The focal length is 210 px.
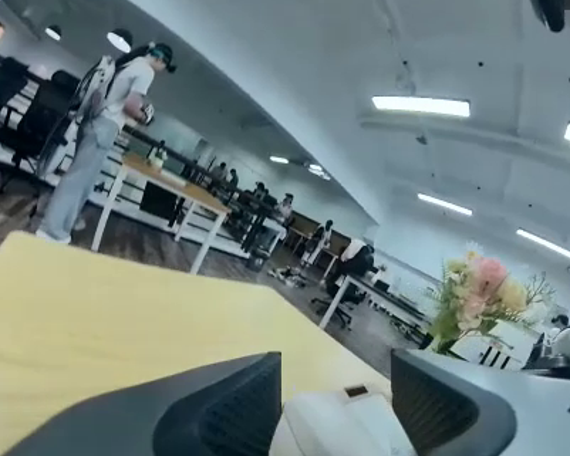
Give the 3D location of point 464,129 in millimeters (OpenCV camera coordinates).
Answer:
(2716, -1678, 2527)

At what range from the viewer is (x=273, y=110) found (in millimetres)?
3208

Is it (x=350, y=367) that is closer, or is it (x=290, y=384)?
(x=290, y=384)

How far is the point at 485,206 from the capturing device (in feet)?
10.995

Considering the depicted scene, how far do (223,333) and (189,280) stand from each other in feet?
0.519

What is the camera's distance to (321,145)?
396.9cm

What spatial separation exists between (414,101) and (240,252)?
10.873 feet

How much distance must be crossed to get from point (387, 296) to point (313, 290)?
6.902 ft

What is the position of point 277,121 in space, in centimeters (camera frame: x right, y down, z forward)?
(-16.0, -167.8, 331.1)

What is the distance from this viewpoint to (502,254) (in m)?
3.410

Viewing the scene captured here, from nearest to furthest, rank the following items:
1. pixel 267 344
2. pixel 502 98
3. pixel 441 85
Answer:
pixel 267 344 → pixel 502 98 → pixel 441 85

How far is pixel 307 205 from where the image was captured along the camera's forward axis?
6.521m

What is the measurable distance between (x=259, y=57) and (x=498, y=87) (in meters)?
3.269

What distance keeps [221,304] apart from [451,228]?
5.829 meters

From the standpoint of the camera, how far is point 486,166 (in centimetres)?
276.6

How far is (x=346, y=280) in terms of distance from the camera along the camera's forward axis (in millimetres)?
2304

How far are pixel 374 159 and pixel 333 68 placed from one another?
2412 millimetres

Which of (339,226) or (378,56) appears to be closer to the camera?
(378,56)

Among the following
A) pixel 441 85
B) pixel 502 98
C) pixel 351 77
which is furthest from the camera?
pixel 351 77

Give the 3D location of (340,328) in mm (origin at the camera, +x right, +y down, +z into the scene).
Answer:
(727, 1409, 2710)

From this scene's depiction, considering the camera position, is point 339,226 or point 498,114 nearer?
point 498,114

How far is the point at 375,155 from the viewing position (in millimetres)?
4985

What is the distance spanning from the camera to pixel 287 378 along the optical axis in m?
0.285
